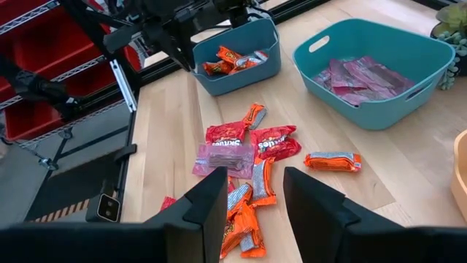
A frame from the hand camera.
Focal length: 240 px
(1) How far is the orange candy packet near (252,120) from my fingertips in cm?
Solution: 33.8cm.
(2) How far to the left or right of where the gripper is pointing is the pink packet near (230,156) in cm?
Solution: 1.8cm to the left.
(3) Tool tip moves 15cm along its heading. Still short of the pink packet near (230,156) afterwards? Write 1 for yes and 0 for no.
Solution: 1
